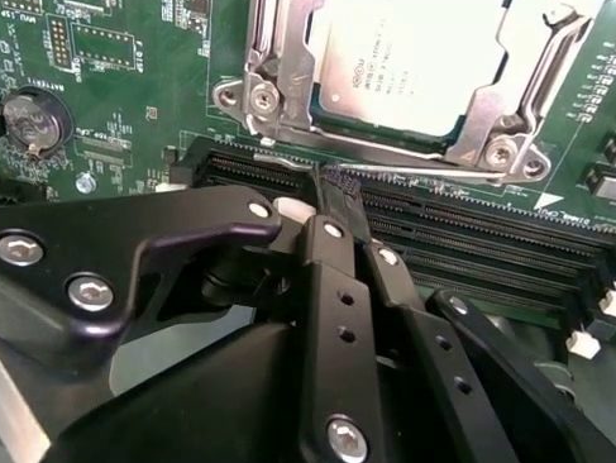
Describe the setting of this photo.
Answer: A black robotic gripper is working over a computer motherboard.
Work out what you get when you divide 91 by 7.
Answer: Dividing 91 by 7 gives 13.
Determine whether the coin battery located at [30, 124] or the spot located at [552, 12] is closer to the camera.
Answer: spot located at [552, 12]
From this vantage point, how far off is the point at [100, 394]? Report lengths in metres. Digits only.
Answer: 0.071
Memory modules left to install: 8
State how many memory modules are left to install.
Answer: There are 8 memory modules left to install.
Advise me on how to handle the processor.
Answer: Hold it by its edges and avoid touching the contacts underneath.
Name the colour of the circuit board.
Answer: Green
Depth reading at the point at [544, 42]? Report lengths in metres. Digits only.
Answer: 0.124
